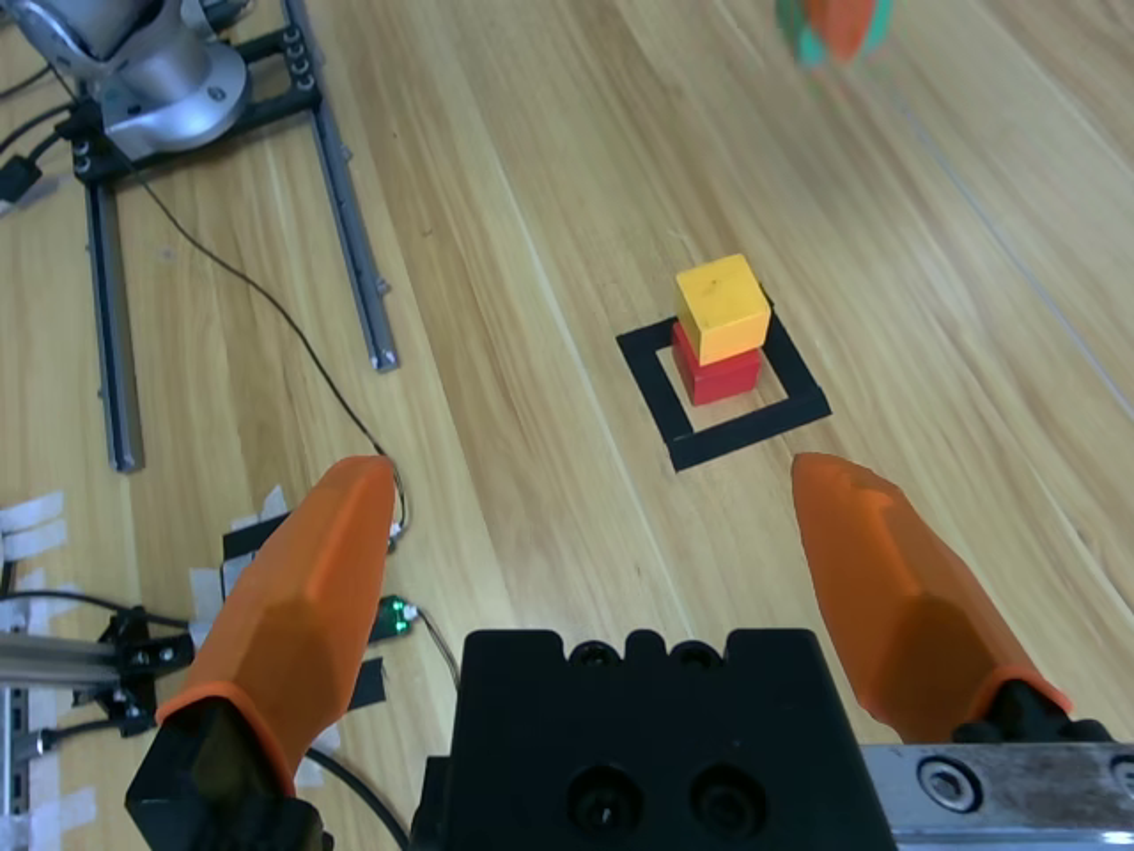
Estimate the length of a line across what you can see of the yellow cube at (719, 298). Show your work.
Real size ≈ 5.1 cm
Endpoints: (708, 265), (739, 353)
Size in pixels = sqrt((739 - 708)^2 + (353 - 265)^2) = 93 px
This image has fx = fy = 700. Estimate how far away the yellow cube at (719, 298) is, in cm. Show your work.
Depth = focal length * real size / size in pixels = 700 * 5.1 / 93 = 38.4 cm
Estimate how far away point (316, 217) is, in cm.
53.0
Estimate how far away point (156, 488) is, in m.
0.462
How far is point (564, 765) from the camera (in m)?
0.068
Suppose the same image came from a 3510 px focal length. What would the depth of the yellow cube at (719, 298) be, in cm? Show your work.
Depth = focal length * real size / size in pixels = 3510 * 5.1 / 93 = 192.5 cm
